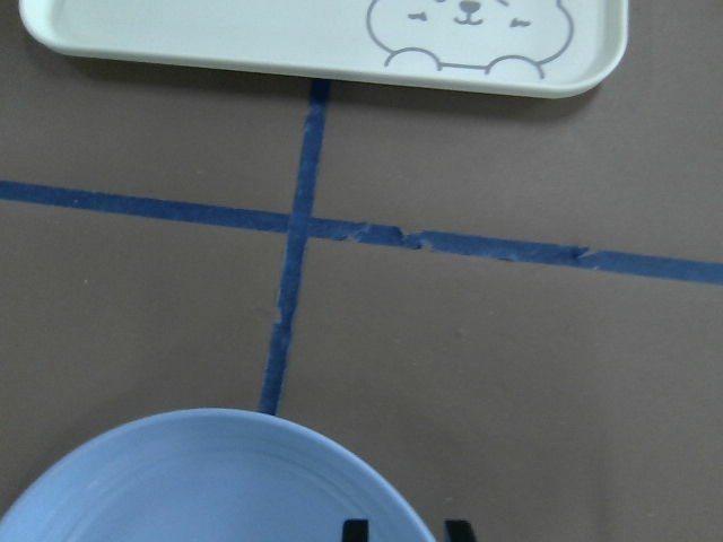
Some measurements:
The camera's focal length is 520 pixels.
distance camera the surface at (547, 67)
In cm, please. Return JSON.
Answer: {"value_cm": 24.3}
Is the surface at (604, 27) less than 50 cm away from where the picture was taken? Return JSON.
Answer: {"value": true}
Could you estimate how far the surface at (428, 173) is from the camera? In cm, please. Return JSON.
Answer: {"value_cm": 24.2}
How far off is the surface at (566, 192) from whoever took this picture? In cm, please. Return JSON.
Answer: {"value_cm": 23.6}
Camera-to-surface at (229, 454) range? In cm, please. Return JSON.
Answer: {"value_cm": 21.8}
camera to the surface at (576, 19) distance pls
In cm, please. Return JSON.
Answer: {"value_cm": 24.7}
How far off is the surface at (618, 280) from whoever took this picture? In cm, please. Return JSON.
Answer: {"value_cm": 22.8}
